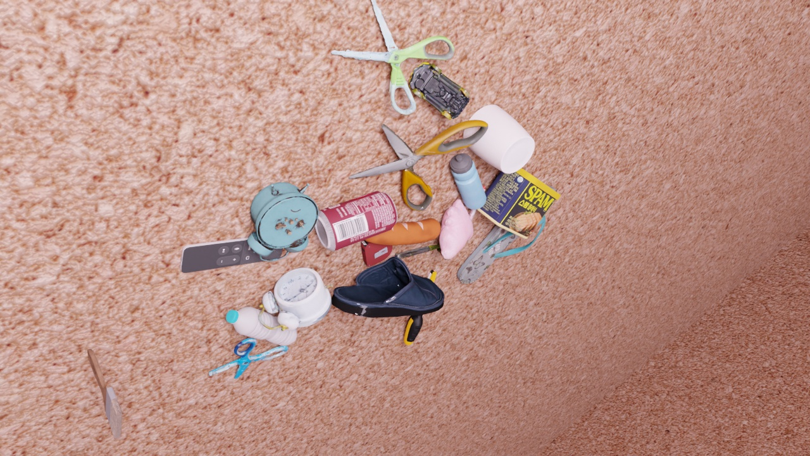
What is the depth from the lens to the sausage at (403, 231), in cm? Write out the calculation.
Edge pixels: (365, 239), (440, 229)
Physical span across the view ≈ 12.6 cm
Span in pixels = √((440 − 365)² + (239 − 229)²) = 76 px
Focal length ≈ 580 px
Depth = focal length × physical span ÷ span in pixels = 580 × 12.6 ÷ 76 = 96.2 cm
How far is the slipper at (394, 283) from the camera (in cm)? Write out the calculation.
Edge pixels: (332, 296), (444, 293)
Physical span across the view ≈ 19.2 cm
Span in pixels = √((444 − 332)² + (296 − 293)²) = 112 px
Depth = focal length × physical span ÷ span in pixels = 580 × 19.2 ÷ 112 = 99.4 cm
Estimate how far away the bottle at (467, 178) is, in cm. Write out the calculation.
Edge pixels: (457, 154), (478, 208)
Physical span across the view ≈ 9.8 cm
Span in pixels = √((478 − 457)² + (208 − 154)²) = 58 px
Depth = focal length × physical span ÷ span in pixels = 580 × 9.8 ÷ 58 = 98.0 cm
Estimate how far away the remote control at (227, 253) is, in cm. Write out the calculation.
Edge pixels: (180, 266), (286, 251)
Physical span across the view ≈ 14.9 cm
Span in pixels = √((286 − 180)² + (266 − 251)²) = 107 px
Depth = focal length × physical span ÷ span in pixels = 580 × 14.9 ÷ 107 = 80.8 cm
